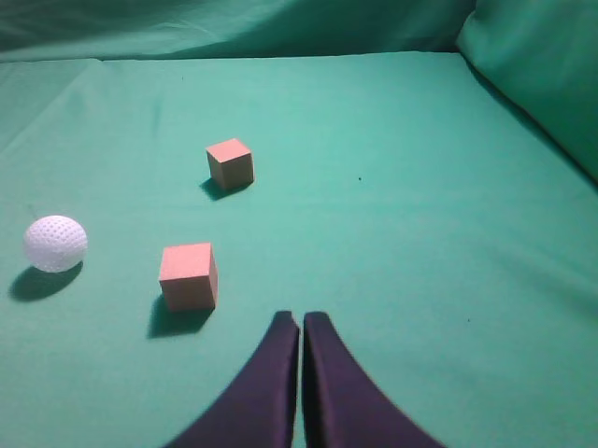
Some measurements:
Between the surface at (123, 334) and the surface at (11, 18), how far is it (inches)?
about 21.2 in

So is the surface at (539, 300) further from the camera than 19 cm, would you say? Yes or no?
yes

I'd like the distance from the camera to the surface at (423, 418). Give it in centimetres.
about 22.0 cm

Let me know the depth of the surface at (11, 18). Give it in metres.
about 0.599 m

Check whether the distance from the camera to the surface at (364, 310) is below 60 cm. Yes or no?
yes

